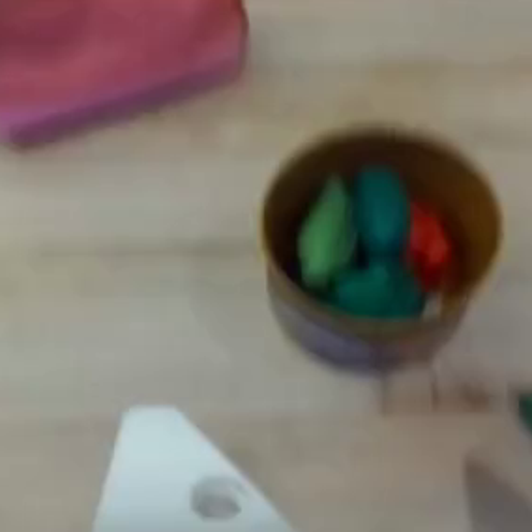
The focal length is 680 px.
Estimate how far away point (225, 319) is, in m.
0.48
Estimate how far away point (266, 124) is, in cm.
56.1
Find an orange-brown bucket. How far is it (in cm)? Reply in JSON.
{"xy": [353, 341], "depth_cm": 41.3}
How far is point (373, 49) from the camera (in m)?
0.60
